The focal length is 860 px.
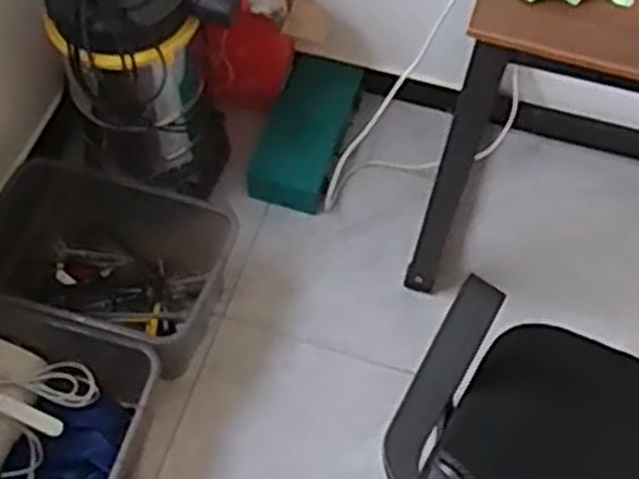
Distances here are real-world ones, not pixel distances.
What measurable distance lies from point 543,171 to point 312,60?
1.788 feet

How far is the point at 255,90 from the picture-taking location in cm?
188.9

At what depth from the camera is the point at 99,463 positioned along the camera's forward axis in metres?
1.437

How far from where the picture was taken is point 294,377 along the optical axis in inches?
60.80

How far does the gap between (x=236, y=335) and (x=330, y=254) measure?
0.263m

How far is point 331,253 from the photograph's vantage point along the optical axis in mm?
1737

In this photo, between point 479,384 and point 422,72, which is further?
point 422,72

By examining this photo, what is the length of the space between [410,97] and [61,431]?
2.968 ft

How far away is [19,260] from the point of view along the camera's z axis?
1657 millimetres

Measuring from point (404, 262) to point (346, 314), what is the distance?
0.499 ft

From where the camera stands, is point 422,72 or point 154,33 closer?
point 154,33

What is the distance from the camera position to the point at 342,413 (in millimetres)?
1484

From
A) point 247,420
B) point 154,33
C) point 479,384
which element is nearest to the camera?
point 479,384

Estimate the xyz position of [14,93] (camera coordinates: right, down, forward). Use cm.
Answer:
(-63.1, -30.3, 176.0)

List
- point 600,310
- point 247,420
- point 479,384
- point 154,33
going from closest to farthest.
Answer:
point 479,384 → point 154,33 → point 247,420 → point 600,310

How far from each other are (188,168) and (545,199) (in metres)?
0.739

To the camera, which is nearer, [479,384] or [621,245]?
[479,384]

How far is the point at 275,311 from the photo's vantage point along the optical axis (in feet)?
5.714

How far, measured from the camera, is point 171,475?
1493 mm

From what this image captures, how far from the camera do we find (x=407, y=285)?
1686 mm

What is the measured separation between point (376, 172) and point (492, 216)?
25.9cm

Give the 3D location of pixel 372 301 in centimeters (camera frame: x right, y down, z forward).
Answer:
(10.5, 12.2, 170.1)

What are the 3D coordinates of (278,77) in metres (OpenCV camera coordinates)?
(-0.091, -0.352, 1.878)
